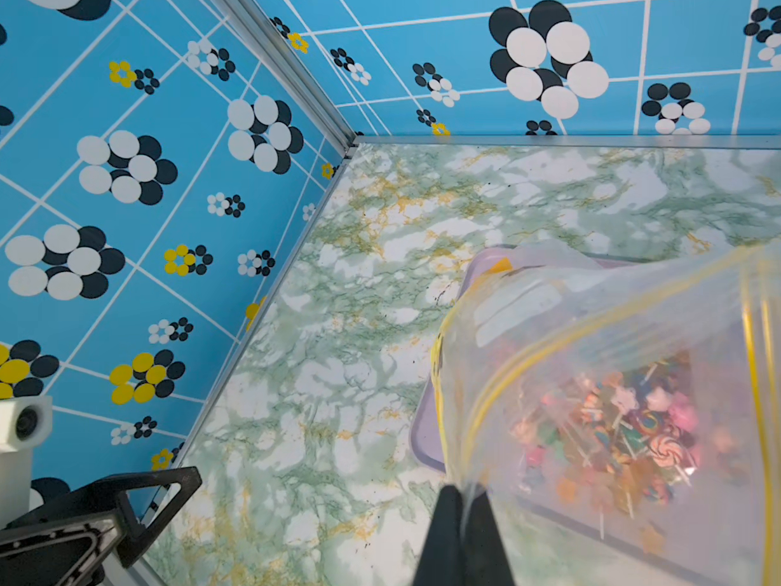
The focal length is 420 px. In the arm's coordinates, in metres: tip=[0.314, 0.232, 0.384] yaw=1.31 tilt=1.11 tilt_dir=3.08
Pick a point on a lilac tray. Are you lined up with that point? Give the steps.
Lilac tray: pixel (426, 438)
Spot straight below the gripper: (606, 568)
Gap right in the picture ~ -0.177 m
Gap up in the picture ~ 0.118 m
Picture right, in the arm's axes = (cos(yaw), sin(yaw)) = (cos(1.31), sin(1.31)) = (0.258, 0.966)
Picture up, in the arm's axes = (-sin(yaw), cos(yaw)) = (-0.966, 0.258)
Move = gap right * picture right + gap up * picture up = -0.177 * (0.258, 0.966) + 0.118 * (-0.966, 0.258) = (-0.160, -0.141) m
Goal = tip + move = (0.314, 0.232) + (-0.160, -0.141) = (0.154, 0.091) m
Distance to move = sqrt((-0.160)**2 + (-0.141)**2) = 0.213 m
Lined up (within 0.02 m)? 0.213 >= 0.02, so no
